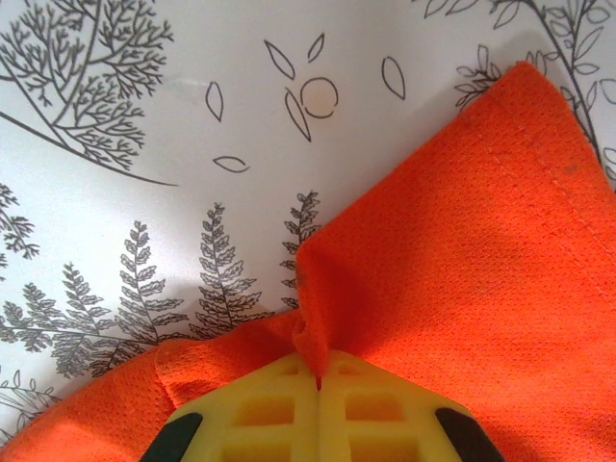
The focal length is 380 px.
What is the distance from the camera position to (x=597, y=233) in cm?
7.9

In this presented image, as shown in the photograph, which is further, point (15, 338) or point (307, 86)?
point (15, 338)

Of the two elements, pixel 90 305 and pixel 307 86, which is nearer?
pixel 307 86

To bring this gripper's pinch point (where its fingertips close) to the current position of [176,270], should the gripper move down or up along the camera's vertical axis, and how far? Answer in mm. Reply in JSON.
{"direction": "up", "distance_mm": 25}

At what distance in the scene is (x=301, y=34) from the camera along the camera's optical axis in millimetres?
65

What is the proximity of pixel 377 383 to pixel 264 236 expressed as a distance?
0.038 metres

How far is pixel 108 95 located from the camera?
69 millimetres

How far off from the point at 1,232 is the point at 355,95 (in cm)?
8.1

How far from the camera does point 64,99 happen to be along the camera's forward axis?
7.0 cm

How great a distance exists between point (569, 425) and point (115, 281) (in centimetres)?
12.6

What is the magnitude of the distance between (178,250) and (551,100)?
0.081 m

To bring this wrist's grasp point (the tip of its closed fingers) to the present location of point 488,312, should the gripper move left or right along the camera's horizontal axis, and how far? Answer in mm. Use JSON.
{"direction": "right", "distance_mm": 40}

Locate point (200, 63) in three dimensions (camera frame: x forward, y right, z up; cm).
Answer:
(6.7, -2.0, 3.0)

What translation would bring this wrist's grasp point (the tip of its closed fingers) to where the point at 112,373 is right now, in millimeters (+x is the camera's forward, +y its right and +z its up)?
(4, -54, -3)

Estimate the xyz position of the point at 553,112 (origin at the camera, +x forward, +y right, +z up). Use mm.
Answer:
(69, 45, 22)

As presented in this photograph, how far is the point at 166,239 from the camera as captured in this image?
3.26 inches

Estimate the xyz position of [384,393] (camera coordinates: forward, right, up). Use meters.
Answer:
(0.071, 0.014, -0.031)

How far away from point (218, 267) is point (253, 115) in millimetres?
35

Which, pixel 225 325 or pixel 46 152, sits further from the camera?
pixel 225 325

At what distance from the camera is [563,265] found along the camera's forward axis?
0.082m

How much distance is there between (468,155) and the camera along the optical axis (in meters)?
0.073

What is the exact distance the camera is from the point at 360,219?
80 mm

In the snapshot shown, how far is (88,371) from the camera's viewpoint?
0.329 feet

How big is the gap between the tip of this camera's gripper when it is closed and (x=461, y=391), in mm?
39

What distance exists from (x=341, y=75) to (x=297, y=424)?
0.061 m
